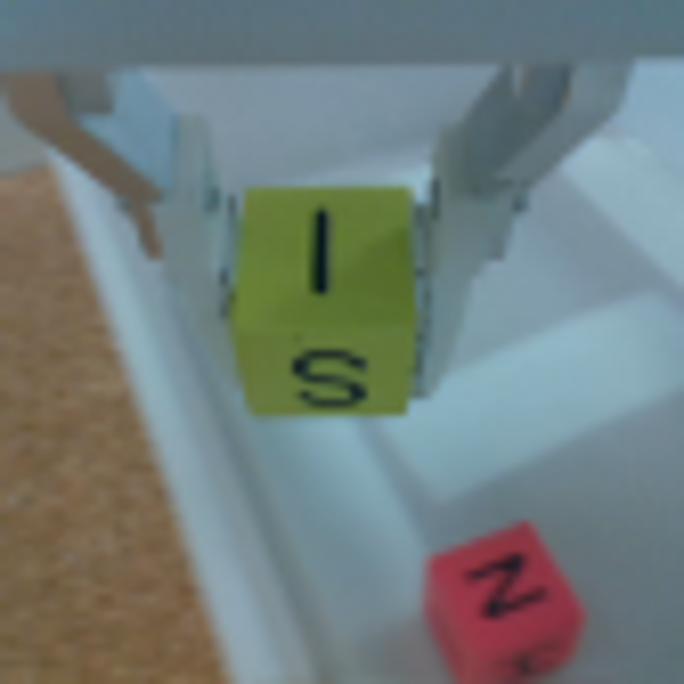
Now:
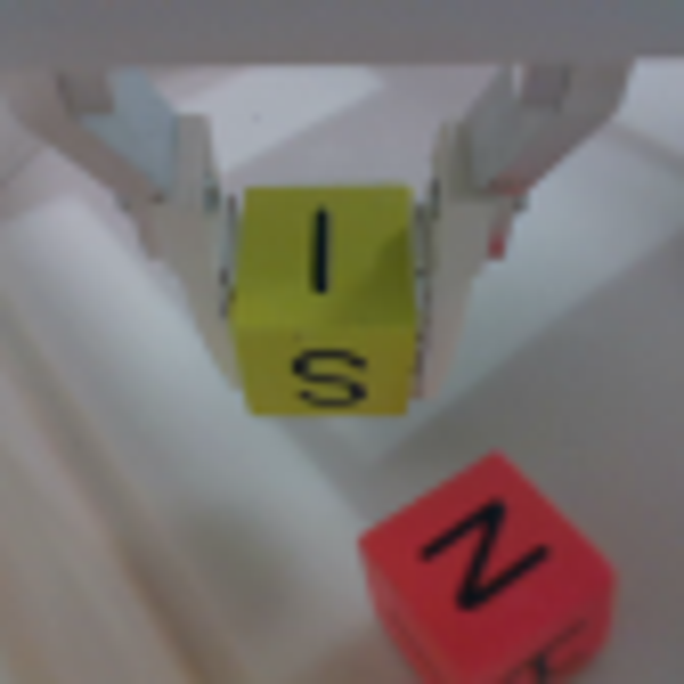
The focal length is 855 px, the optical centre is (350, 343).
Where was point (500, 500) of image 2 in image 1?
[524, 552]
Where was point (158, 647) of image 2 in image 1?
[280, 599]
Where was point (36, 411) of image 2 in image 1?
[210, 420]
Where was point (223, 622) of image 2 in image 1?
[323, 593]
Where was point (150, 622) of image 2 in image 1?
[276, 582]
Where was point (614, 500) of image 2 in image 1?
[598, 566]
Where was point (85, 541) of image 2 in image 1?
[238, 519]
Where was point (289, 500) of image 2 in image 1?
[376, 519]
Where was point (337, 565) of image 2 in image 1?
[403, 571]
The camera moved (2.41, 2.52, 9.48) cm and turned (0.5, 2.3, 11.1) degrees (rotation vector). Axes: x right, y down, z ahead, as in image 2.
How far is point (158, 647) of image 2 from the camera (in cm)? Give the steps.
Same point in image 1: (280, 599)
Lens distortion: small
Without the rotation = (280, 599) rotated by (-0.5, -2.3, -11.1) degrees = (297, 620)
Disparity in x = 297 − 158 = 139 px
Pixels from centre = 297 − 350 = -53 px
Depth = (focal length × move right − pixels from centre × move ahead) / disparity = (855 × 2.41 − (-53) × 9.48) / 139 = (2060.55 − (-502.44)) / 139 = 2562.99 / 139 = 18.4 cm
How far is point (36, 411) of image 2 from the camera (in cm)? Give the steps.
Same point in image 1: (210, 420)
Lens distortion: small
Without the rotation = (210, 420) rotated by (-0.5, -2.3, -11.1) degrees = (193, 457)
Disparity in x = 193 − 36 = 157 px
Pixels from centre = 193 − 350 = -157 px
Depth = (focal length × move right − pixels from centre × move ahead) / disparity = (855 × 2.41 − (-157) × 9.48) / 157 = (2060.55 − (-1488.36)) / 157 = 3548.91 / 157 = 22.6 cm
